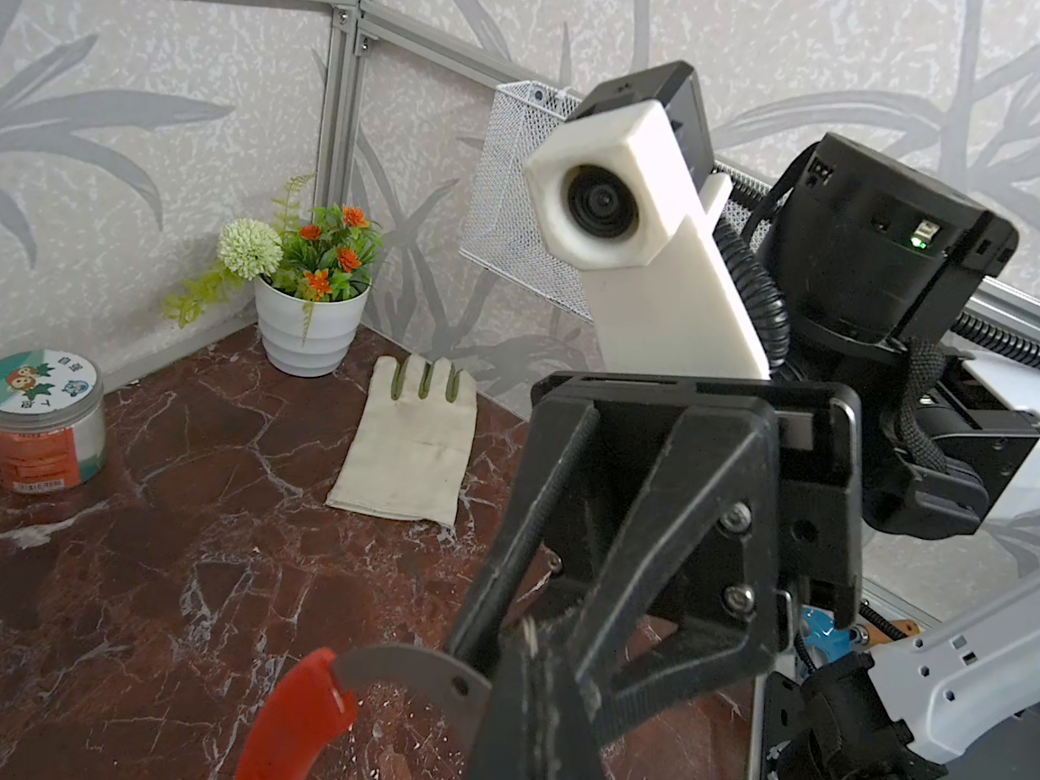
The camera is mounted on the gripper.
If each half of the frame held a separate inventory, which half's inventory, left or right, would contain the jar? Left
To put the jar dead centre, is aiming the camera a bit more to the left the correct fix? Yes
